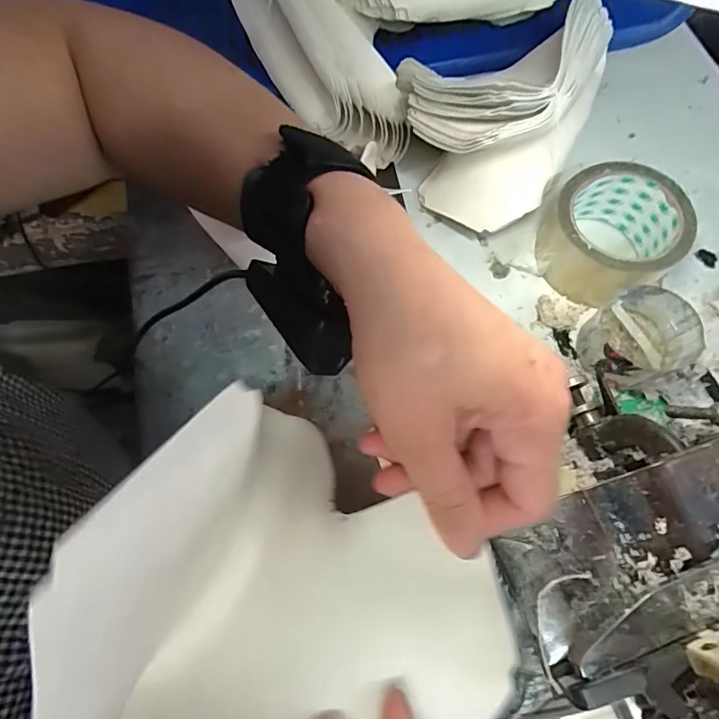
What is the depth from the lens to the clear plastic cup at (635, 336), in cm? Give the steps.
Opposite edges: (576, 340), (705, 341)
Real size across the view ~ 9.8 cm
Apparent size = sqrt((705 - 576)**2 + (341 - 340)**2) = 129 px
Focal length ~ 480 px
Depth = focal length * real size / apparent size = 480 * 9.8 / 129 = 36.5 cm
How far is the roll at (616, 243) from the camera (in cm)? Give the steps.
Opposite edges: (536, 235), (696, 234)
Real size across the view ~ 13.1 cm
Apparent size = sqrt((696 - 536)**2 + (235 - 234)**2) = 160 px
Depth = focal length * real size / apparent size = 480 * 13.1 / 160 = 39.3 cm
